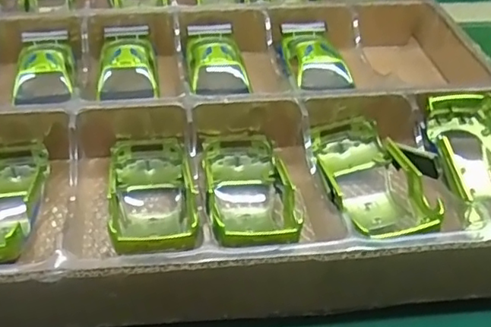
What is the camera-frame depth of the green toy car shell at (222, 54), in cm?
49.3
